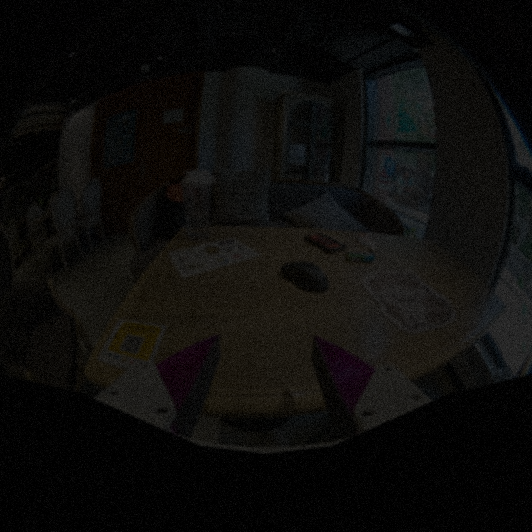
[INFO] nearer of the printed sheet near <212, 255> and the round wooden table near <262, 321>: The round wooden table.
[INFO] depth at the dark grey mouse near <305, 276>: 17 inches.
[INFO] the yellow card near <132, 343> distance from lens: 10 inches.
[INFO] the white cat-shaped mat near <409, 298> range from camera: 16 inches.
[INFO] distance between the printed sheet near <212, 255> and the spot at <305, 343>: 14 inches.
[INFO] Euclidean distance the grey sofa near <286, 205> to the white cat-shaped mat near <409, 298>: 52 inches.
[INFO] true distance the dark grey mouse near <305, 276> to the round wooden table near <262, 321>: 6 inches.
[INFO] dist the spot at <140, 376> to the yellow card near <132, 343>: 10 inches.
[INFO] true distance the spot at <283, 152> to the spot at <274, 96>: 35 inches.
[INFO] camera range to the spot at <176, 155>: 93 inches.
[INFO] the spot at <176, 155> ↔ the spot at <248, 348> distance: 114 inches.
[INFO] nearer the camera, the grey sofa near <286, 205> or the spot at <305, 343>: The spot at <305, 343>.
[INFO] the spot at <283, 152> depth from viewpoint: 86 inches.
